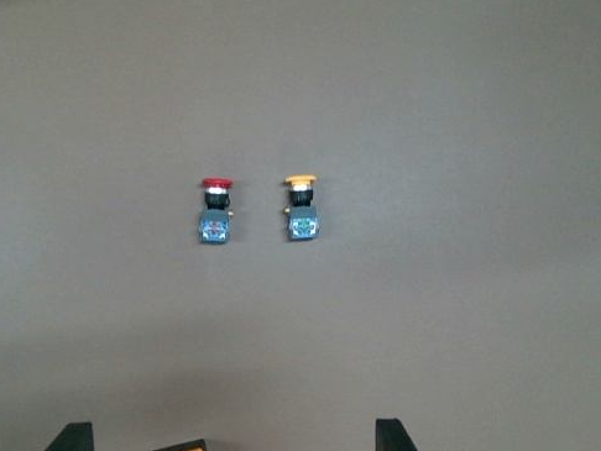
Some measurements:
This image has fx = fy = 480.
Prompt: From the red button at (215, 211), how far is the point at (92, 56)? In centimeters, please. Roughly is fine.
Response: It comes to 25 cm.

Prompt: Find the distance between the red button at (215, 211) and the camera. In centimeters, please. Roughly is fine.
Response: 58 cm or so.

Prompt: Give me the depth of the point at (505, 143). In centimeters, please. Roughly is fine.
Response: 64 cm, roughly.

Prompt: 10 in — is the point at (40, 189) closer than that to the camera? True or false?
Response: False

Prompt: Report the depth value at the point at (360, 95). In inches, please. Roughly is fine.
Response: 25 in.

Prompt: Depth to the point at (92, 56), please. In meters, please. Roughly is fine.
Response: 0.60 m or so.

